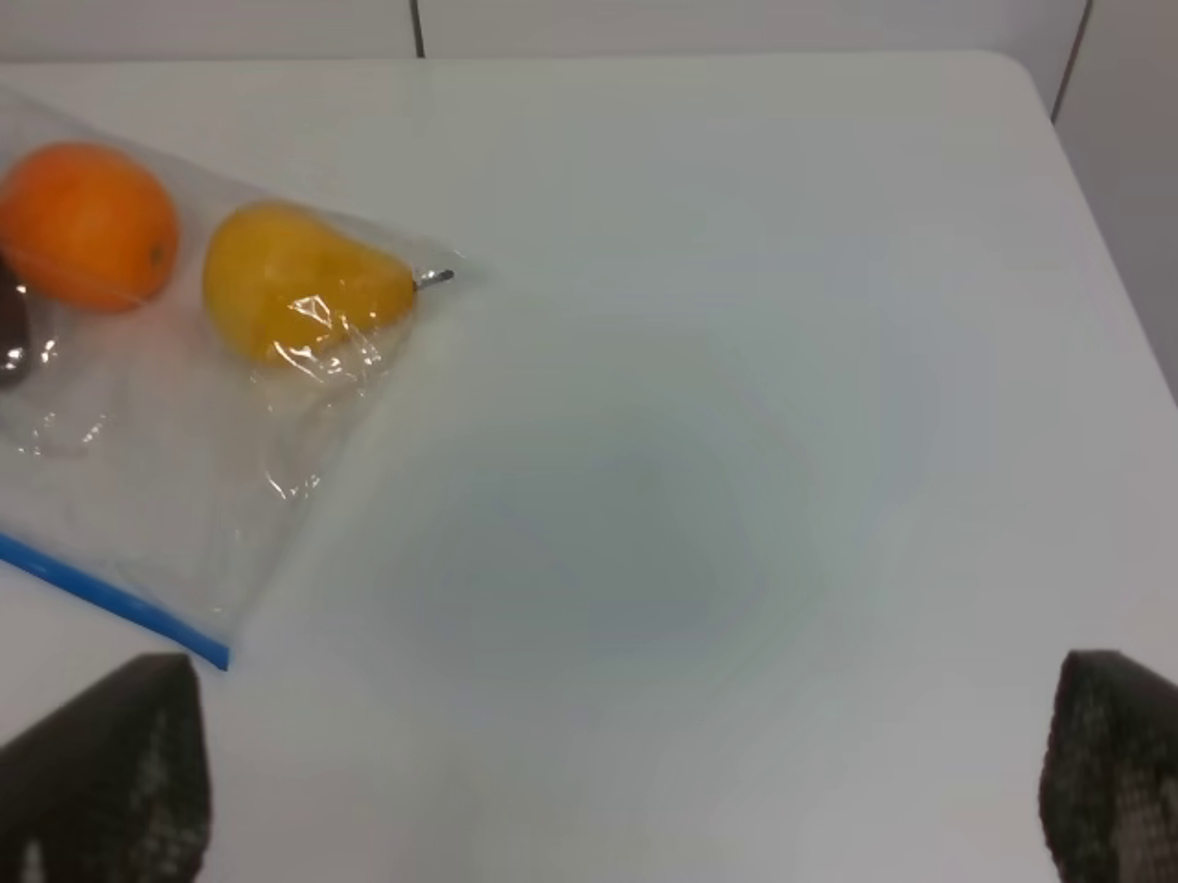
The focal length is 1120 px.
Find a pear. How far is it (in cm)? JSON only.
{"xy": [291, 280], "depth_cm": 49.5}
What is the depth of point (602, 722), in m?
0.402
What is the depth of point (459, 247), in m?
0.563
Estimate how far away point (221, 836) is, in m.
0.377
